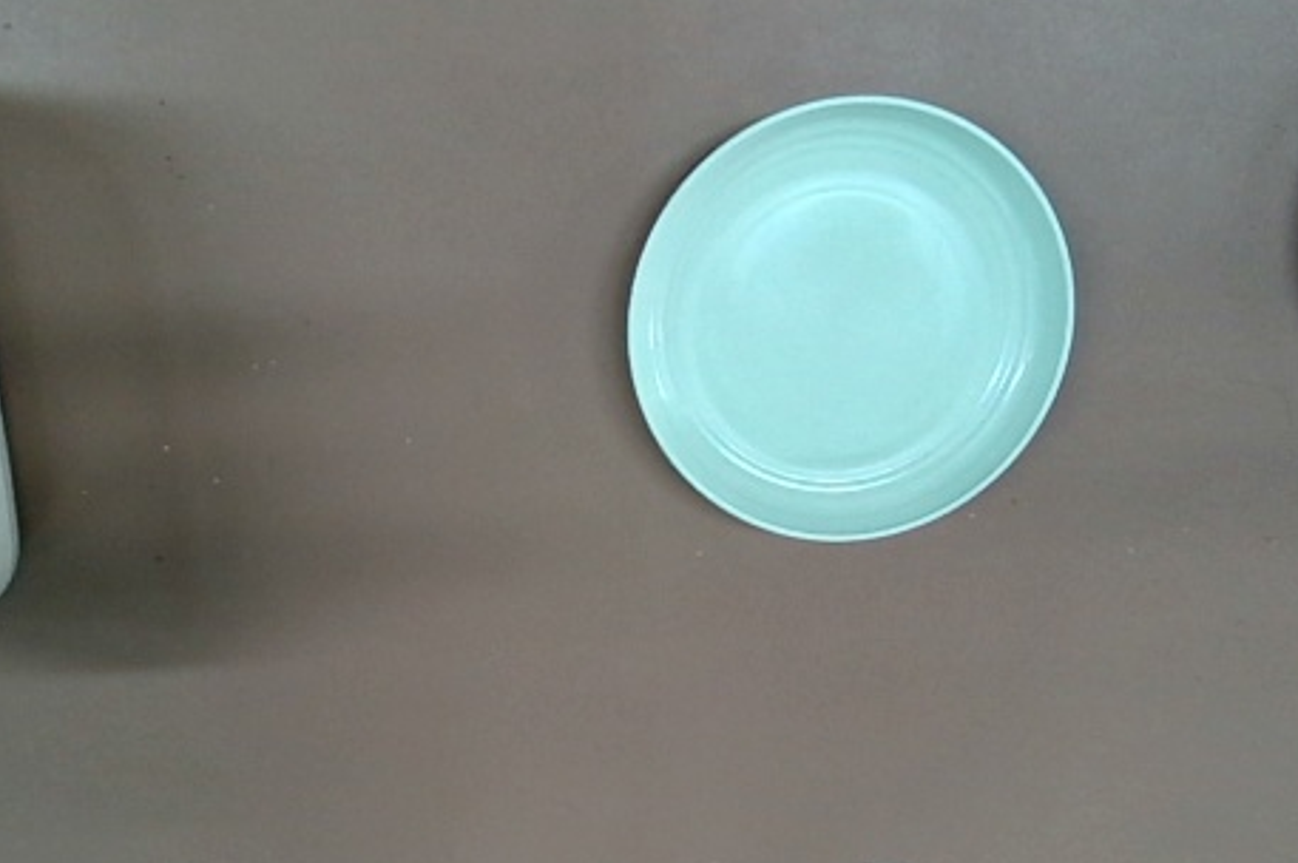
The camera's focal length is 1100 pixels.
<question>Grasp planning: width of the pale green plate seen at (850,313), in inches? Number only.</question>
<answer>7.8</answer>
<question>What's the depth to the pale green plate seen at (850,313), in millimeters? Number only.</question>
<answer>501</answer>
